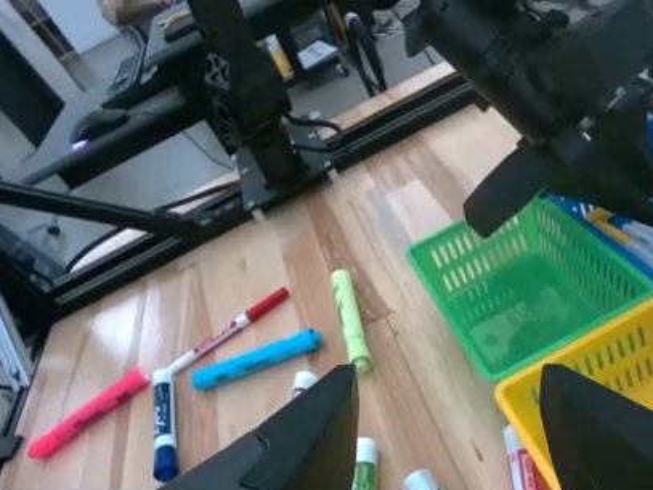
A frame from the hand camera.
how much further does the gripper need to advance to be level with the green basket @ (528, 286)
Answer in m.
Something like 0.288 m.
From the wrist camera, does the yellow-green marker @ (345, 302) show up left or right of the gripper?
Left, that's it.
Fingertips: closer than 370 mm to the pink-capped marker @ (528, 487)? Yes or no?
yes
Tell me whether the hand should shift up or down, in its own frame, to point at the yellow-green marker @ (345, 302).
Move the gripper down.
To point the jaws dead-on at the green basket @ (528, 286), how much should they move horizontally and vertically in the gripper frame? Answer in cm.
The sideways and vertical offset from the gripper's axis to the green basket @ (528, 286) is 8.9 cm to the right and 8.3 cm down.
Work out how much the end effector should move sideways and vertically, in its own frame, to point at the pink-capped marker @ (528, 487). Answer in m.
Move the gripper 0.059 m to the right and 0.143 m down.
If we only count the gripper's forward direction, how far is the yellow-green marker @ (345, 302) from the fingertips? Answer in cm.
32.4 cm or so.
